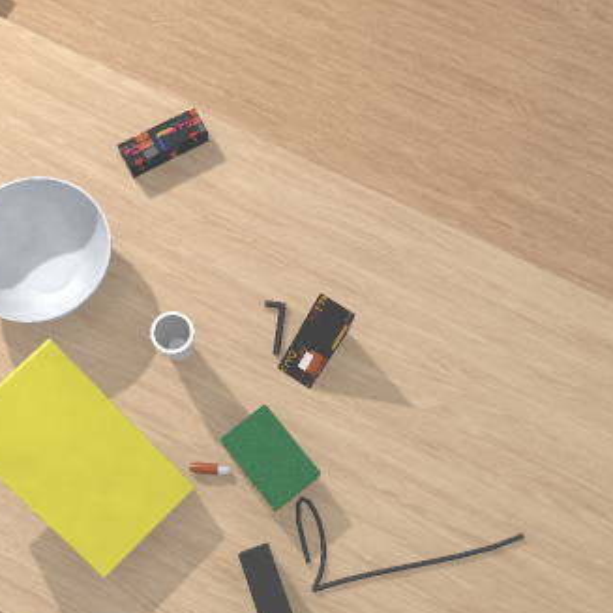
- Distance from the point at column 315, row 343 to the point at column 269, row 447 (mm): 131 mm
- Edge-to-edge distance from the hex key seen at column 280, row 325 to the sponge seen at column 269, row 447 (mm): 67 mm
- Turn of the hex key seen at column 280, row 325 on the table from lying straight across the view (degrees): 83°
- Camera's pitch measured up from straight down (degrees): 17°
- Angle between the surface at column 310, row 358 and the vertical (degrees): 49°
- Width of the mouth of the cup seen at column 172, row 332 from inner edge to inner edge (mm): 40 mm
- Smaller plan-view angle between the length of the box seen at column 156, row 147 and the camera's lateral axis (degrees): 29°
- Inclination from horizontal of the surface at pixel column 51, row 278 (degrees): 0°
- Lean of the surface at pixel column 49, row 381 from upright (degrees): 66°
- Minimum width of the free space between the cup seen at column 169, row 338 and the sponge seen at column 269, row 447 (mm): 100 mm
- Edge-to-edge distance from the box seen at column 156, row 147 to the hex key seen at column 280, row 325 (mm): 224 mm
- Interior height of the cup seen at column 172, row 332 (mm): 73 mm
